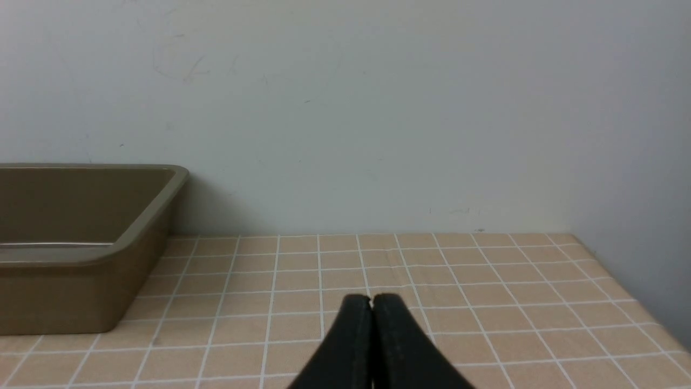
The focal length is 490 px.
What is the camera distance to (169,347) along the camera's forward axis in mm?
416

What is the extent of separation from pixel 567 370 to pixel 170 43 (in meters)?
0.503

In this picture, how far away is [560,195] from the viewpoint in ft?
2.039

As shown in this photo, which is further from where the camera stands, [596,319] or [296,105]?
[296,105]

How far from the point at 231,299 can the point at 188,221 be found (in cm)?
17.1

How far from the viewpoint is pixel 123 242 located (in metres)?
0.393

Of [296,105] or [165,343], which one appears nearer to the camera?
[165,343]

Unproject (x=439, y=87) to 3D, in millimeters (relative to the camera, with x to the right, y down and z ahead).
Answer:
(95, -133, 562)

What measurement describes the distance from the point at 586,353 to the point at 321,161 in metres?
0.343

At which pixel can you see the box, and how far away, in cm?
(80, 260), 36.8 cm

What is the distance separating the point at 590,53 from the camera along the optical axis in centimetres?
55.5

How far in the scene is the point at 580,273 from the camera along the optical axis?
0.547 meters

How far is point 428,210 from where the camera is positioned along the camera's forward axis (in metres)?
0.622

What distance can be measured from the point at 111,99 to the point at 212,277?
23.4 centimetres

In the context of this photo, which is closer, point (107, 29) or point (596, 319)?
point (596, 319)

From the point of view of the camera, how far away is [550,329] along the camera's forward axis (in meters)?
0.450

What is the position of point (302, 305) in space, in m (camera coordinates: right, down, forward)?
(-0.052, 0.099, 0.476)

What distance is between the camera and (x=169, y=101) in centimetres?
55.8
